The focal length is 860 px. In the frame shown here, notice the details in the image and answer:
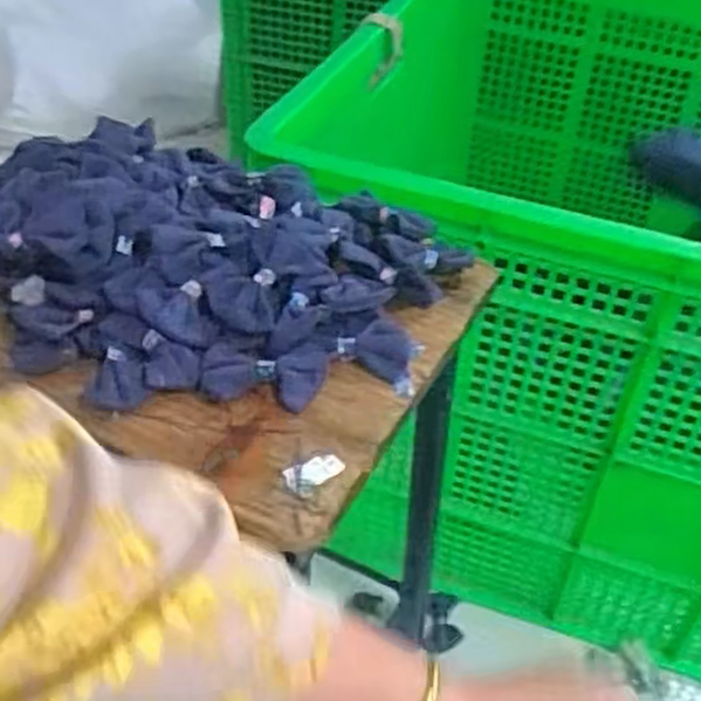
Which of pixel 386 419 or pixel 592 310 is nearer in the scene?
pixel 386 419

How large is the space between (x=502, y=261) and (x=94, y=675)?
492mm

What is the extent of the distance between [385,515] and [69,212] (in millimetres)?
548

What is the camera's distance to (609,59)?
123.5 centimetres

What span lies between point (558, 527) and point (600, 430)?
0.151 m

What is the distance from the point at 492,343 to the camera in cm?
78.0

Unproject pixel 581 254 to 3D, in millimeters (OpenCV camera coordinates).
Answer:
(189, -78, 687)

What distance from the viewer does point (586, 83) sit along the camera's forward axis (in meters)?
1.277

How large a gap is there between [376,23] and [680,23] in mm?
482

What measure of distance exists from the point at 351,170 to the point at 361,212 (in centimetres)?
7.1

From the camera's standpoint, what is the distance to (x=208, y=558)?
1.150 feet

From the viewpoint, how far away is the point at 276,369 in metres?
0.517

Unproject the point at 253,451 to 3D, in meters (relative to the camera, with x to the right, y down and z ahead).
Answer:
(-0.054, 0.057, 0.489)

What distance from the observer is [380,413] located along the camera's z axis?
1.696ft

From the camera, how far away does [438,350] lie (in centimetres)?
56.9

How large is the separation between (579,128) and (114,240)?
0.979 m

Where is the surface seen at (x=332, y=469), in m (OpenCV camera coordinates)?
(-0.009, 0.067, 0.480)

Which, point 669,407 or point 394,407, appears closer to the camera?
point 394,407

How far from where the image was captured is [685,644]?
93.2 cm

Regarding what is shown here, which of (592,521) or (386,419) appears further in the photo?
(592,521)

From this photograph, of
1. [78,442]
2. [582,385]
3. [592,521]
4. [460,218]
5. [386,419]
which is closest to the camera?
[78,442]

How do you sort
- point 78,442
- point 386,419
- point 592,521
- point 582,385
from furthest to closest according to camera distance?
1. point 592,521
2. point 582,385
3. point 386,419
4. point 78,442

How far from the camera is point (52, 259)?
0.529 m
